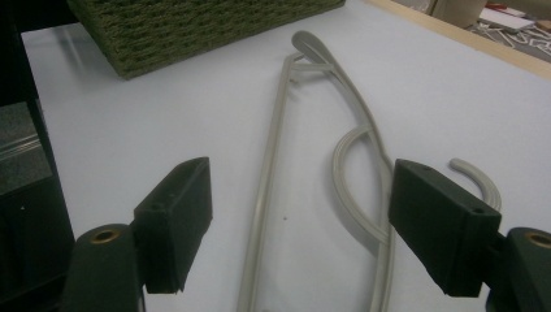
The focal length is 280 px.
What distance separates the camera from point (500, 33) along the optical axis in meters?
1.778

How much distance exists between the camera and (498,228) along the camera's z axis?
0.222 feet

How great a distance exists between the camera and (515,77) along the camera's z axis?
1.106 feet

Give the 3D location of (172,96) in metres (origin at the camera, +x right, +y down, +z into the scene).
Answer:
(-0.113, -0.065, 0.309)

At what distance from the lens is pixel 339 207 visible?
221mm

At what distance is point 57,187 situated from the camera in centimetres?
23.2

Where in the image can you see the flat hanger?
[273,161]

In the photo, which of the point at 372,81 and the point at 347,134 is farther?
the point at 372,81

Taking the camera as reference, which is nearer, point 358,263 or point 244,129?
point 358,263

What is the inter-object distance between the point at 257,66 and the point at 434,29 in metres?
0.306

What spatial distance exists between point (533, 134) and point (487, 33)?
6.594ft

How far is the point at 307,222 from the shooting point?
0.212m

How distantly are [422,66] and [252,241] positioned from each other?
30.4 centimetres

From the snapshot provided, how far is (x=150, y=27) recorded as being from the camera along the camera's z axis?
0.312 meters

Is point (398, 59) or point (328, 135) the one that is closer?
point (328, 135)

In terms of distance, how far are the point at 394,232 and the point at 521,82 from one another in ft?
0.923

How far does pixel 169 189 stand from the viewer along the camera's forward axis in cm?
7.8

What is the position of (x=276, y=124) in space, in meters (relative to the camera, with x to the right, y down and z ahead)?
(0.001, -0.030, 0.272)
